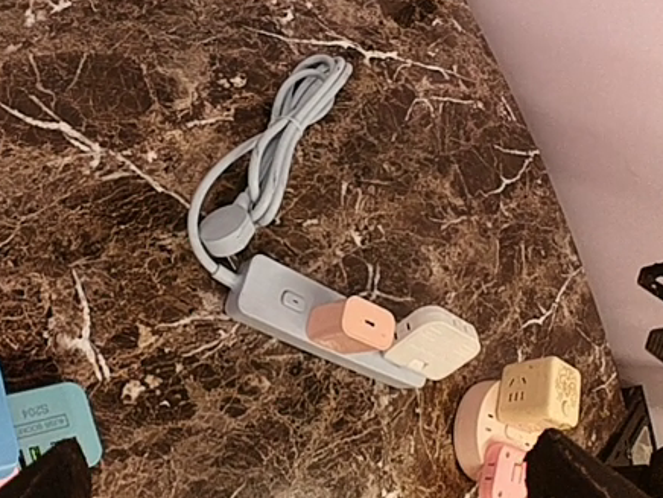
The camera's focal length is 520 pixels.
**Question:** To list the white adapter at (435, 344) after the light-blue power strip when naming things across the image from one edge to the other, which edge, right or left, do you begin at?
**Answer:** left

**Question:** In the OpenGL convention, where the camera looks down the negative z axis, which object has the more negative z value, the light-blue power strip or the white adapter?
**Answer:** the white adapter

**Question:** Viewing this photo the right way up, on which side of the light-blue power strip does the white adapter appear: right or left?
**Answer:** right

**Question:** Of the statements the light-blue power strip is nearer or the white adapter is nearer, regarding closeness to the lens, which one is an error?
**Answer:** the white adapter is nearer

